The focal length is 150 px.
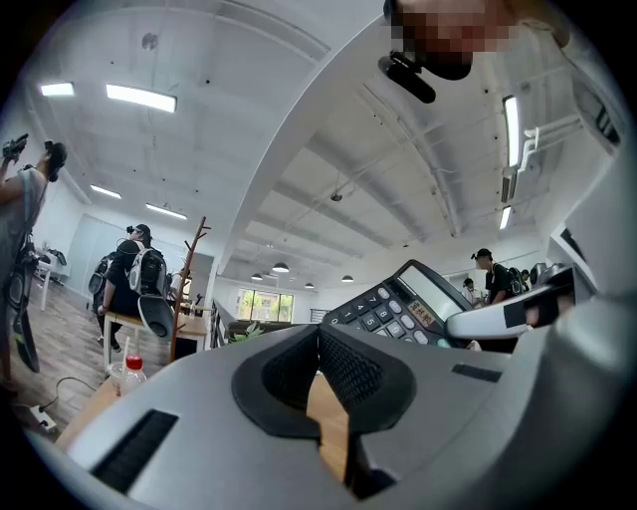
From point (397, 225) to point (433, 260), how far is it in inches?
79.28

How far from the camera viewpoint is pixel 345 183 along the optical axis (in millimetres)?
2434

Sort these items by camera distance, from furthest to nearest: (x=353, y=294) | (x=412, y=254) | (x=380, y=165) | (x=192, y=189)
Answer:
(x=353, y=294), (x=412, y=254), (x=192, y=189), (x=380, y=165)

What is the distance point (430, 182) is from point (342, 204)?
223.8 centimetres

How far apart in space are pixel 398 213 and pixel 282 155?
153.53 inches

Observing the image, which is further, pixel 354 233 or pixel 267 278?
pixel 267 278

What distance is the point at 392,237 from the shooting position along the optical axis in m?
5.674

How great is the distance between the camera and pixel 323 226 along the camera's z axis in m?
5.106

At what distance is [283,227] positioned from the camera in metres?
4.961

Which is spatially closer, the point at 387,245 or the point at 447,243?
the point at 447,243

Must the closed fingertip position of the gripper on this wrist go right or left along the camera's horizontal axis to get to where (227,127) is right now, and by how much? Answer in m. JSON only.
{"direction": "left", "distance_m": 1.609}

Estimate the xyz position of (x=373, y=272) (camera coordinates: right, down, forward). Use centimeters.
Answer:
(246.0, 87.0, 638.6)

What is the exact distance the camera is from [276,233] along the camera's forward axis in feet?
17.675

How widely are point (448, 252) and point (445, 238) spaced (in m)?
0.547

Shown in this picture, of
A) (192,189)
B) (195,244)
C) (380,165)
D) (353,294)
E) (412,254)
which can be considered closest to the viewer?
(195,244)

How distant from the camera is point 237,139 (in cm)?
224.3

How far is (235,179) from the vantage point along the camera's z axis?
3.204 metres

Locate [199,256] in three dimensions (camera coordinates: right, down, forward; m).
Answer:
(-4.077, 0.130, 4.414)

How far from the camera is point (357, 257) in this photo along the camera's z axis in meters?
7.059

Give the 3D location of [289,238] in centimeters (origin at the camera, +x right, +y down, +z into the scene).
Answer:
(-110.9, -54.7, 570.6)

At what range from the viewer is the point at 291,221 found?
16.127ft

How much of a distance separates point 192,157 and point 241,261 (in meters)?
5.052

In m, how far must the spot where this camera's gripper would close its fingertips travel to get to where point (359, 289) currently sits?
6.889

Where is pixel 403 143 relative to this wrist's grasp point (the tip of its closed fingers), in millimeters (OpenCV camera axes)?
(1306, -1727, 1723)

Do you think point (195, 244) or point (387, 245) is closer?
point (195, 244)

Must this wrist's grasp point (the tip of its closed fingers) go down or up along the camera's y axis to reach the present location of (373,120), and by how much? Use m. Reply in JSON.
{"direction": "up", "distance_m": 2.120}

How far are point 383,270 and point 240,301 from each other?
6440mm
